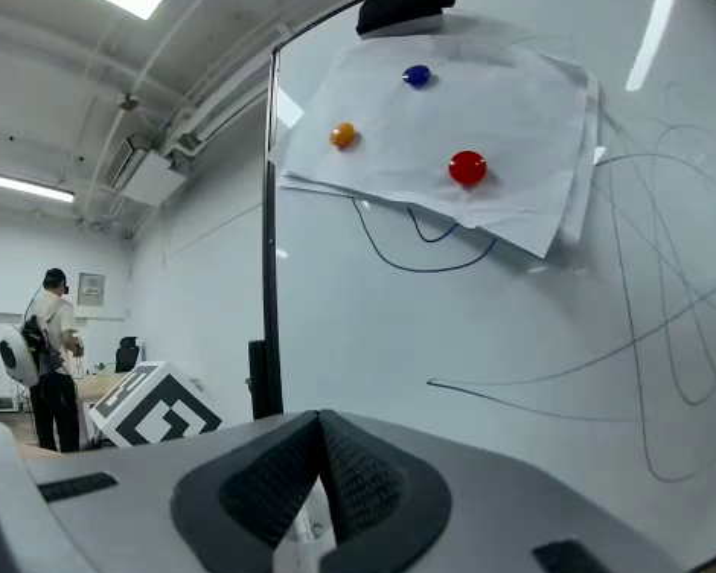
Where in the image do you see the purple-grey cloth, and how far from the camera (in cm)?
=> No purple-grey cloth in view.
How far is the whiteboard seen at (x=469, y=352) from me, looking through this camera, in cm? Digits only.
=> 16.3
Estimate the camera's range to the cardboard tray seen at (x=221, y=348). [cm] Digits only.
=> Cardboard tray not found.
